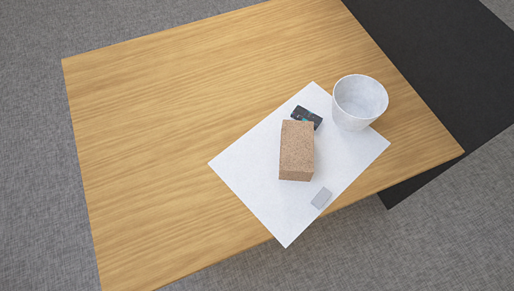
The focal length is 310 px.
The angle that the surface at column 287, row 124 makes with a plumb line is 90°.
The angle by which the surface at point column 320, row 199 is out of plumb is 90°.
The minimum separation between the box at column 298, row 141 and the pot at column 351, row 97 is 81 mm.
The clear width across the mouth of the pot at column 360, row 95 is 168 mm.
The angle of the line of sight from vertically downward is 27°.
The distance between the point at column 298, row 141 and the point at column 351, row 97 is 298 mm.
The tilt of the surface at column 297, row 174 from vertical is 1°.
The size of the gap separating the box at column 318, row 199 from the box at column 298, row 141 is 42 mm.
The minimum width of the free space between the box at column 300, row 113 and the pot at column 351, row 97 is 34 mm.
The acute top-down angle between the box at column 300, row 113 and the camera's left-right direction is 34°.
